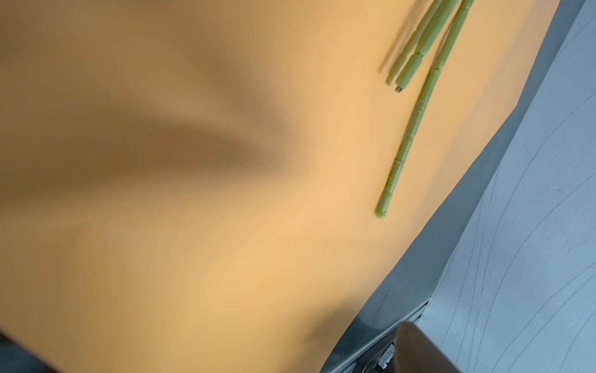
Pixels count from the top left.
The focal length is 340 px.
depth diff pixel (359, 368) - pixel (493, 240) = -11 in
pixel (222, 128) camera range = 4 in
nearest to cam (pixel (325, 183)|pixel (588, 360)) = Pixel (325, 183)
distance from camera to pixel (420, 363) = 3 in
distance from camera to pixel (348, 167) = 6 in
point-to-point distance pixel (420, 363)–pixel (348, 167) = 3 in
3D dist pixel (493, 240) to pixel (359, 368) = 17 in
